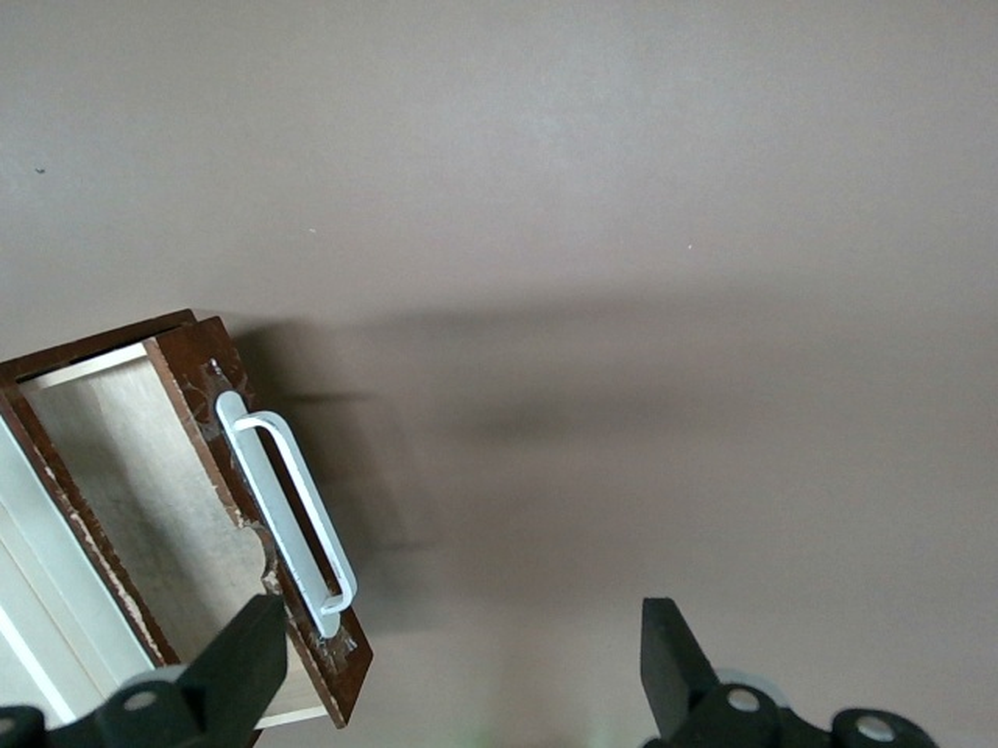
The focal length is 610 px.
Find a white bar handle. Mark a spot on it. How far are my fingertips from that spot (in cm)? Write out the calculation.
Where the fingertips would meet: pixel (459, 576), depth ≈ 16.3 cm
White bar handle: pixel (286, 515), depth ≈ 46.3 cm
Forward = object depth - fingertip depth = 46.3 - 16.3 = 30.0 cm
Right of the fingertips ≈ -15.5 cm
Down from the fingertips ≈ 4.9 cm
Total distance = √(forward² + right² + down²) = √(30.0² + (-15.5)² + 4.9²) = 34.1 cm
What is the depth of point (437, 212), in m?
0.527
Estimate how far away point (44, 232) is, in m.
0.576
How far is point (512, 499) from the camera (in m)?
0.607
